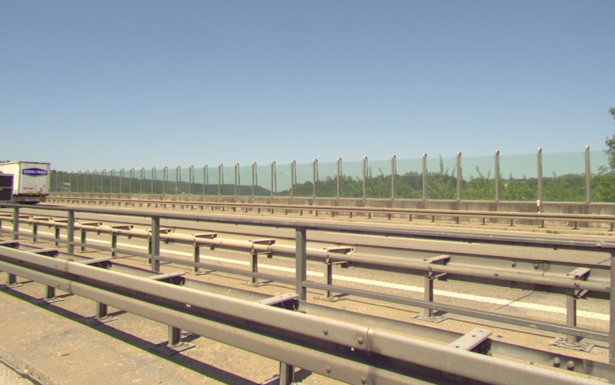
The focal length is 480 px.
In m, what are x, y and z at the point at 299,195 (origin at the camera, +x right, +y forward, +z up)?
(-0.49, 32.34, -0.15)

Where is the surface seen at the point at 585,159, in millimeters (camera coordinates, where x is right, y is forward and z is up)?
(12337, 20925, 1443)

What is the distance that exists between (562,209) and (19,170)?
141ft

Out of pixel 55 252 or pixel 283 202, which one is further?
pixel 283 202

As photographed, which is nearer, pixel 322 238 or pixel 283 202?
pixel 322 238

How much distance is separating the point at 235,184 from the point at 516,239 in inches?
940

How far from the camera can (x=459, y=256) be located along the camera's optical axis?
36.6 ft

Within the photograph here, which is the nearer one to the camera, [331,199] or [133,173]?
[331,199]

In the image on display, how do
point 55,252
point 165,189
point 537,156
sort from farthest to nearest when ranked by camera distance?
point 165,189, point 537,156, point 55,252

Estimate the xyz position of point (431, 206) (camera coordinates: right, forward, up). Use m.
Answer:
(6.68, 25.73, -0.74)

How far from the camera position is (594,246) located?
14357 mm

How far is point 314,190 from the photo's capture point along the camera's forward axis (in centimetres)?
3136

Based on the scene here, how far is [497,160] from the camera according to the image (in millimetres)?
23391

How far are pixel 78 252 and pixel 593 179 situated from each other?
20.3m

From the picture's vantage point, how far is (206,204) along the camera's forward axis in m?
39.0

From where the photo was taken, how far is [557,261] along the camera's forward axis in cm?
1027

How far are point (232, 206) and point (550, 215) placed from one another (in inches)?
842

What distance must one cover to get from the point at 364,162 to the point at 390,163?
1895 millimetres

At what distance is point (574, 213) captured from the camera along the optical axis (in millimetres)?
21131

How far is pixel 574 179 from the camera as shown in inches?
836

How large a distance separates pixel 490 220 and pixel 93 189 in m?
43.6

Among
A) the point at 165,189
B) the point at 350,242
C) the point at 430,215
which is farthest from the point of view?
the point at 165,189

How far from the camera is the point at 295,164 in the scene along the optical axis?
1294 inches
